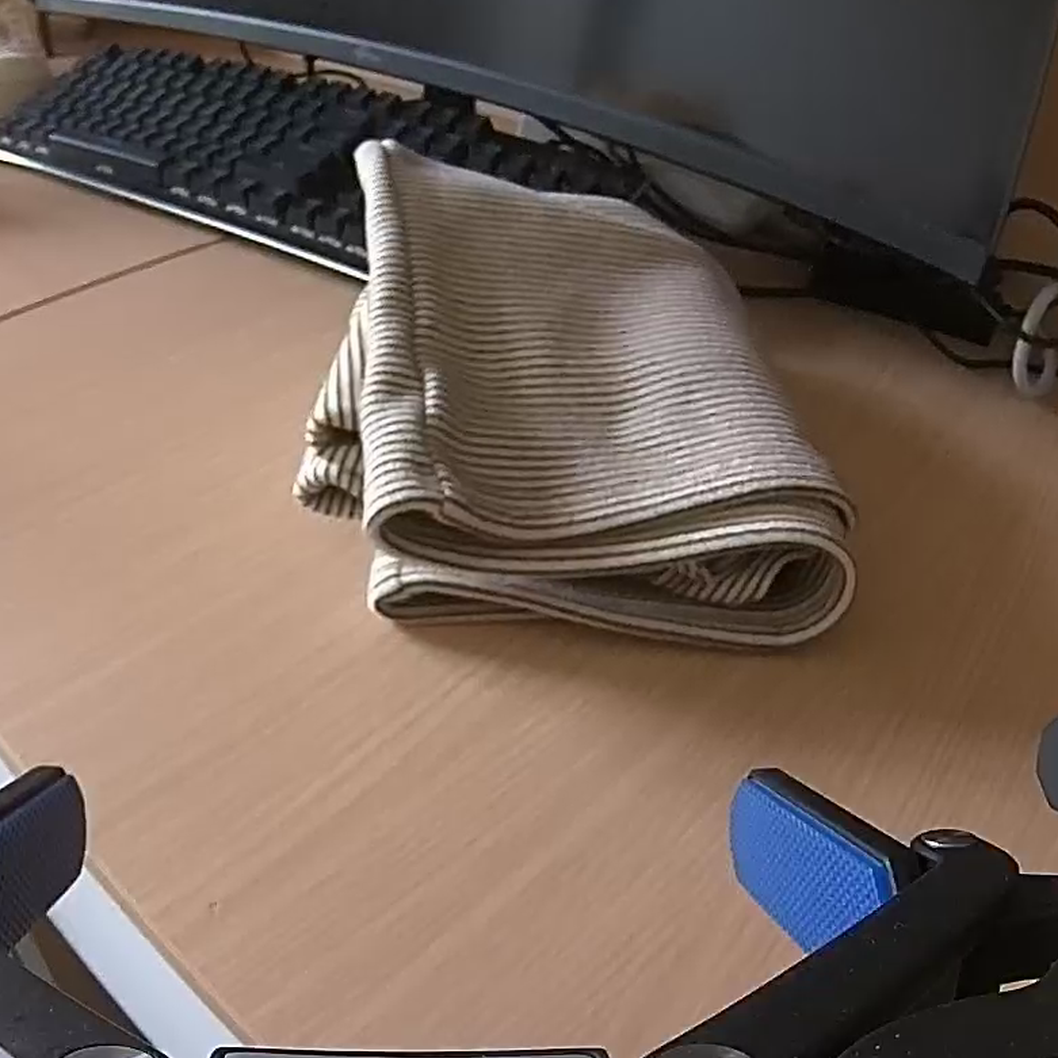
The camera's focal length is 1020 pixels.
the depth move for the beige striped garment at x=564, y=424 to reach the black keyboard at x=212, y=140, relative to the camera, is farther
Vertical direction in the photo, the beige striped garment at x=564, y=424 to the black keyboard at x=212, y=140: up.
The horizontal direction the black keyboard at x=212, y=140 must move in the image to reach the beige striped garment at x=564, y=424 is right.
